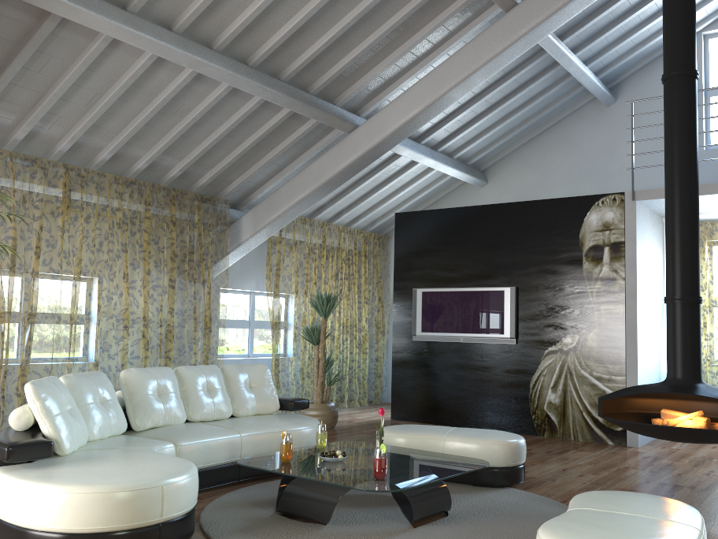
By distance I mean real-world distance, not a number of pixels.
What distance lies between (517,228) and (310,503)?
4.93 meters

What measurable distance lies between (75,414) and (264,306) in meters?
6.03

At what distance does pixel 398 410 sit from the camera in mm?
8655

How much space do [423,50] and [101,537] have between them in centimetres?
550

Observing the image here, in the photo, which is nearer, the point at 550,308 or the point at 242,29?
the point at 242,29

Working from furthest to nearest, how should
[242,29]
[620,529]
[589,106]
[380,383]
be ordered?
[380,383] → [589,106] → [242,29] → [620,529]

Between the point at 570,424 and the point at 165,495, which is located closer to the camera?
the point at 165,495

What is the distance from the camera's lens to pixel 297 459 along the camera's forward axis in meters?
4.24

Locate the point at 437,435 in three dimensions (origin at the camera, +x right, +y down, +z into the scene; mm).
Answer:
(575, 1217, 5127)

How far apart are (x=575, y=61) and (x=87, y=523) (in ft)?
22.5

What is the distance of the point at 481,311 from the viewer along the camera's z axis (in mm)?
8066

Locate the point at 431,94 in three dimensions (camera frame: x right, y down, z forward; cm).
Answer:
(71, -173, 689)

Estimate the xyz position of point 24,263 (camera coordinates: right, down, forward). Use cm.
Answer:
(-479, -8, 998)

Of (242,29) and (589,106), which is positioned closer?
(242,29)

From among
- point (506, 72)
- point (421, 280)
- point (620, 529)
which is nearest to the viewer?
point (620, 529)

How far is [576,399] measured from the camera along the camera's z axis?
7403 millimetres

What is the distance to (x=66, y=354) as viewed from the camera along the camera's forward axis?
34.7ft

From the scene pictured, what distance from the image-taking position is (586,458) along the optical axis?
249 inches

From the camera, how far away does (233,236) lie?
833 cm

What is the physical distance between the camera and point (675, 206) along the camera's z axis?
4.97m

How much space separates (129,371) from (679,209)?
4.01 metres

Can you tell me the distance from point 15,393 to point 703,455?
28.0 ft

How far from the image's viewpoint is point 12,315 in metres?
10.5
